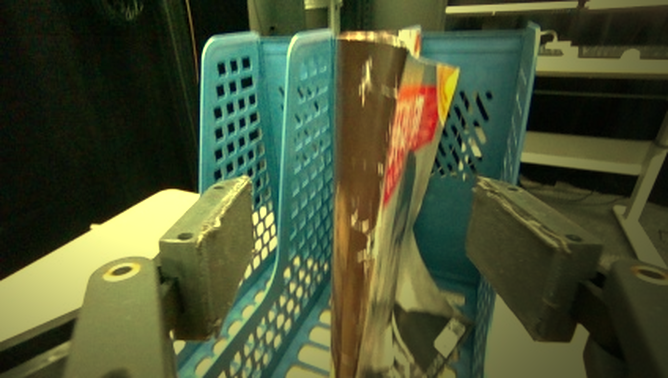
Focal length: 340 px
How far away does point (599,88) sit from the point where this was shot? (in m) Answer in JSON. {"estimate_m": 1.48}
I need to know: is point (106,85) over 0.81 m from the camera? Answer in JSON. {"estimate": true}
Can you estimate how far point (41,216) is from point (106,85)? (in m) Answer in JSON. {"estimate_m": 0.50}
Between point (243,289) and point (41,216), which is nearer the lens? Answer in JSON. {"estimate": "point (243,289)"}
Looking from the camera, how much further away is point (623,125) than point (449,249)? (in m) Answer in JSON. {"estimate_m": 1.14}
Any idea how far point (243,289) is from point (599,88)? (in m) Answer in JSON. {"estimate_m": 1.76}
